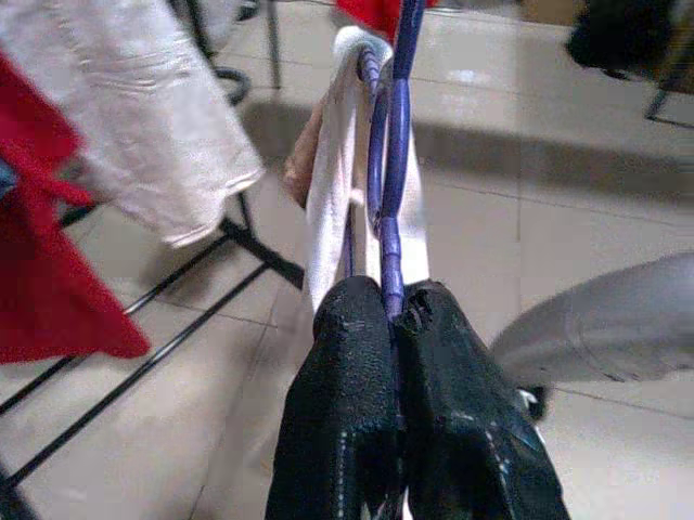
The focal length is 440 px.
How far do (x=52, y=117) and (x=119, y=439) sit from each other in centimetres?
65.9

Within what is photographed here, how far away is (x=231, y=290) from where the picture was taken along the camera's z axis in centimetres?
101.8

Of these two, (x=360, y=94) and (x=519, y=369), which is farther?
(x=519, y=369)

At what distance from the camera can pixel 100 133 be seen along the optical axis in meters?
0.536

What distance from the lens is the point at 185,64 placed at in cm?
51.9

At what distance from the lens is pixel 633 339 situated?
362mm

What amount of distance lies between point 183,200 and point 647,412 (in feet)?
3.027

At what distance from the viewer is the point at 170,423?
34.00 inches

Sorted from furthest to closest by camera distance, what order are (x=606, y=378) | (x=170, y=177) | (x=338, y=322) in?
1. (x=170, y=177)
2. (x=606, y=378)
3. (x=338, y=322)

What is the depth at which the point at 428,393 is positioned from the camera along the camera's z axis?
2.40 inches

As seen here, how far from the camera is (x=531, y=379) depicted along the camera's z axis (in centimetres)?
49.5

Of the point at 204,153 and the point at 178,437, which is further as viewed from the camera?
the point at 178,437

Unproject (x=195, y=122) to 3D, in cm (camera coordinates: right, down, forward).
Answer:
(-19.7, -18.2, 56.1)

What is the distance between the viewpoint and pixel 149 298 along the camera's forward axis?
1016 mm

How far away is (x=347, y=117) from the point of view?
15.1 centimetres

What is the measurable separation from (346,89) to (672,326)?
0.329 m

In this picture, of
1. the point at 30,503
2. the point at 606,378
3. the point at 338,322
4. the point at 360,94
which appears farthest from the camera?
the point at 30,503

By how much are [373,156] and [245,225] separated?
37.33 inches

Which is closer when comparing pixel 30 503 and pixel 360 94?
pixel 360 94

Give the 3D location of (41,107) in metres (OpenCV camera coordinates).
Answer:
(-0.297, -0.152, 0.421)

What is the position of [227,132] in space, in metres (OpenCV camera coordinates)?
(-0.169, -0.182, 0.604)

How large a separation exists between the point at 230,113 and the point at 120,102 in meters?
0.142

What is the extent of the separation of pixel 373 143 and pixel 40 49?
0.515m
